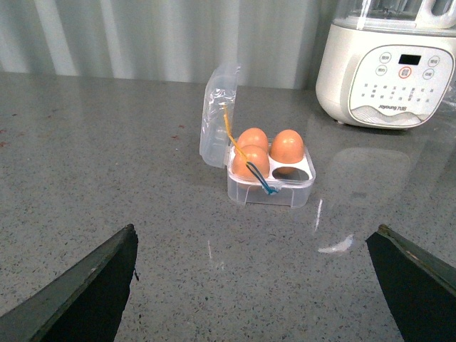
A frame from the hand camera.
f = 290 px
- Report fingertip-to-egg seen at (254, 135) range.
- 25.6 cm
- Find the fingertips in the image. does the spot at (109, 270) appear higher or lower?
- lower
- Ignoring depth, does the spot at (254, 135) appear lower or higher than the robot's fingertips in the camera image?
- higher
